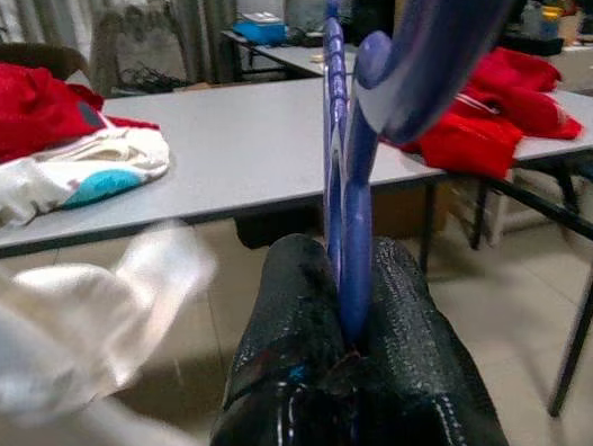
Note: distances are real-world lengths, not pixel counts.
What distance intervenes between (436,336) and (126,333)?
35.9 centimetres

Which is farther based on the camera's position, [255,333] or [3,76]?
[3,76]

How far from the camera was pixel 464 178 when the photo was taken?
0.549m

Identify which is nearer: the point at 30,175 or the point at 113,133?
the point at 30,175

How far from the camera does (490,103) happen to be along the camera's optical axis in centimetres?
64.9

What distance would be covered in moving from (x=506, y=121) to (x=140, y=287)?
1.720 feet

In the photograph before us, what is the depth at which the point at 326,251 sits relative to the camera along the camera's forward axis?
81mm

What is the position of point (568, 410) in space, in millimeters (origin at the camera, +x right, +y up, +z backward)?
(599, -413, -989)

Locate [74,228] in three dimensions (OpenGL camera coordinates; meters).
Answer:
(-0.218, -0.005, -0.449)

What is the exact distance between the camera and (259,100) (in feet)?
2.992

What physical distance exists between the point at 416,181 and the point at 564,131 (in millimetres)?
273

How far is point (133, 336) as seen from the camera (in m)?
0.380

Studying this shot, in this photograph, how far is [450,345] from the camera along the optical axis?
0.063 m

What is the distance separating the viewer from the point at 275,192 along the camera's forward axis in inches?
19.50

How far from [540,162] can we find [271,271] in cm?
60.4

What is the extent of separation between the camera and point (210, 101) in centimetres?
92.8

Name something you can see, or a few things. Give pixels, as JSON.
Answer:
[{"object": "grey table", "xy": [281, 130]}]

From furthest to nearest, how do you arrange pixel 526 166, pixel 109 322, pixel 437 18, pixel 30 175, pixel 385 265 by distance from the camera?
pixel 526 166 > pixel 30 175 > pixel 109 322 > pixel 385 265 > pixel 437 18
